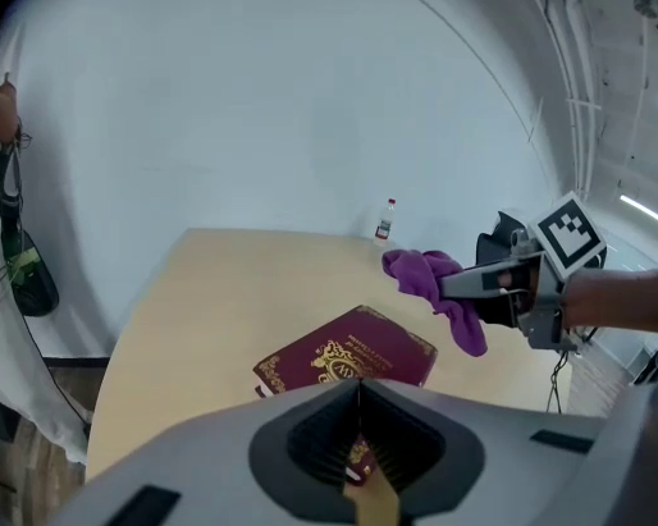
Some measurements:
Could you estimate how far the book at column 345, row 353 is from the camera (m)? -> Close to 0.233 m.
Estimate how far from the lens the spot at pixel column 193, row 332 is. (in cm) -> The camera is 27.0 cm from the spot at pixel column 193, row 332.
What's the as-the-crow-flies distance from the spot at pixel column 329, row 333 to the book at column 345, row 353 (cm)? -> It's about 4.0 cm.
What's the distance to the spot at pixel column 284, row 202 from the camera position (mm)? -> I'd say 806 mm.
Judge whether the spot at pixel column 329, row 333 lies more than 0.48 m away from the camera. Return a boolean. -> False
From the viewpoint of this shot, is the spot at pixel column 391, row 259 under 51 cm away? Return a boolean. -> True
